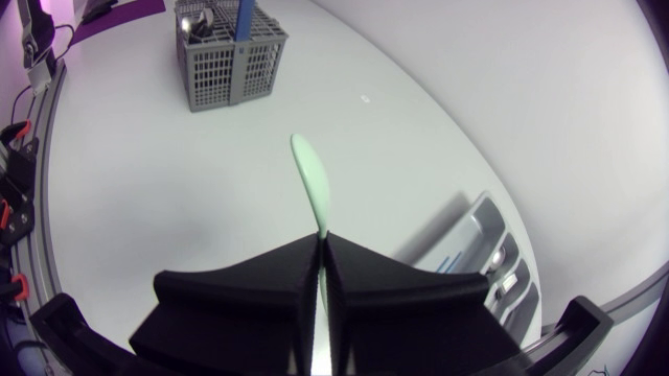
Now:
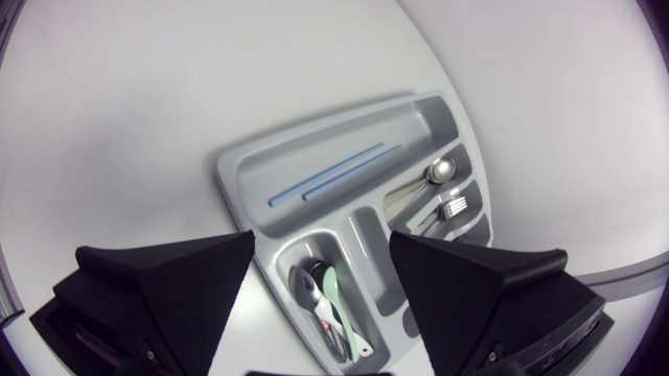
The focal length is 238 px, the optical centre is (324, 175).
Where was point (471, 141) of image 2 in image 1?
[513, 213]
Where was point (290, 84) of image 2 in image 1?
[374, 231]
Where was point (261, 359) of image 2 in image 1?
out of view
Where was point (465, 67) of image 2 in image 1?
[497, 144]
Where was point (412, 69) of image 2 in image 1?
[457, 169]
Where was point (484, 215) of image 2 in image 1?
[532, 283]
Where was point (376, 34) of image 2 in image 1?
[423, 145]
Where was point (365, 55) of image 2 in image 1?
[421, 175]
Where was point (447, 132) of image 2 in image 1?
[495, 226]
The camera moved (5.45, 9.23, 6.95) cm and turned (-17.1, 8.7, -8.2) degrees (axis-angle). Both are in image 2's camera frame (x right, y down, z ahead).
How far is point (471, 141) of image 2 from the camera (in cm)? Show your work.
Match in image 1: (513, 213)
Lens distortion: too large to triangulate
Estimated depth ≈ 49.5 cm
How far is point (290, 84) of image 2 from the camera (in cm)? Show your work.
Match in image 1: (374, 231)
Lens distortion: too large to triangulate
Estimated depth ≈ 26.3 cm
